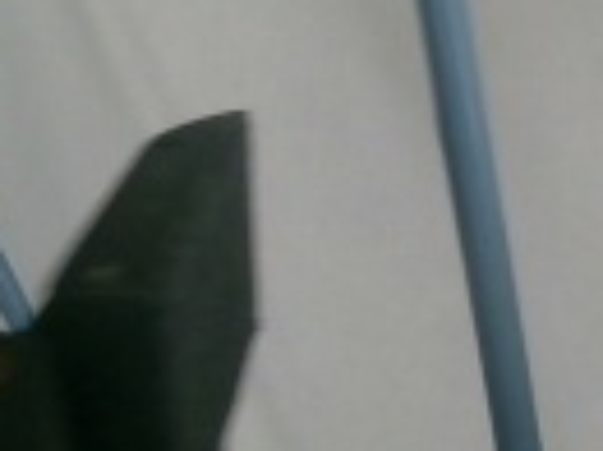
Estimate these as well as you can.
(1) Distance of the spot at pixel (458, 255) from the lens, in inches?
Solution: approx. 9.8 inches
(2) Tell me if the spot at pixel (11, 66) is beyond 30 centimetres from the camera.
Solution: no
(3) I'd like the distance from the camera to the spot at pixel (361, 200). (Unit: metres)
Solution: approx. 0.247 metres
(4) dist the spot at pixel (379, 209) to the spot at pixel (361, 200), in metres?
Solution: approx. 0.005 metres
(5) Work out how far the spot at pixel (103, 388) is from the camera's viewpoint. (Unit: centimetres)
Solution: approx. 7.6 centimetres
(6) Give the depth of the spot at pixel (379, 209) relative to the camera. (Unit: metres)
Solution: approx. 0.248 metres
